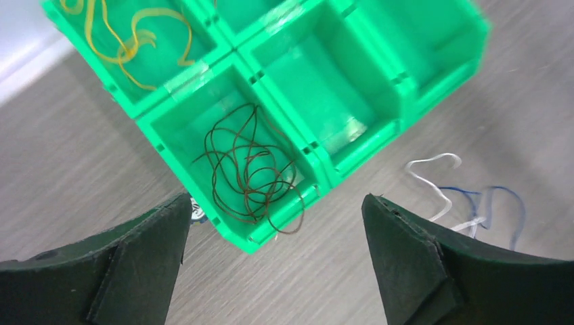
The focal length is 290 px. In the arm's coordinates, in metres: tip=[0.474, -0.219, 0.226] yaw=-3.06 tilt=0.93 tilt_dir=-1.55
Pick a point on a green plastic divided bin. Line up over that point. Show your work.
Green plastic divided bin: at (176, 125)
Where the gripper would land: (267, 187)
Offset right in the image ≈ -0.105 m
Offset up in the image ≈ 0.071 m
Image right, in the arm's axes = (cos(yaw), sin(yaw)) = (cos(-3.06), sin(-3.06)) = (-0.997, -0.082)
Image up, in the arm's axes = (-sin(yaw), cos(yaw)) = (0.082, -0.997)
Move = offset right × image right + offset up × image up = -0.105 × (-0.997, -0.082) + 0.071 × (0.082, -0.997) = (0.111, -0.062) m
Target = tip + move = (0.474, -0.219) + (0.111, -0.062) = (0.585, -0.281) m
Length of the move = √(0.111² + (-0.062)²) = 0.127 m
Lined up before the move (within 0.02 m)? 0.127 ≥ 0.02, so no
